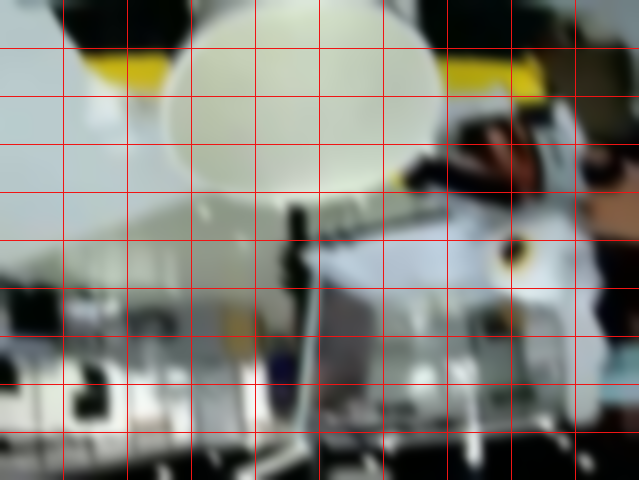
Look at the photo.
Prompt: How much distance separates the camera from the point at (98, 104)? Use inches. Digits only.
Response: 13.6

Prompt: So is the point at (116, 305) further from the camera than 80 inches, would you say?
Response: Yes.

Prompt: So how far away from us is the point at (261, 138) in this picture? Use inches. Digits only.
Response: 4.8

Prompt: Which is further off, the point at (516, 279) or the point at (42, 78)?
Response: point at (42, 78)

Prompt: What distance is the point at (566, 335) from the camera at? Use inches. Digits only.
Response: 223.2

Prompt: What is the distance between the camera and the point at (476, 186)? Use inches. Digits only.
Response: 12.9

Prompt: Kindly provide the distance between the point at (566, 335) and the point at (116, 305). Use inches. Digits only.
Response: 258.9

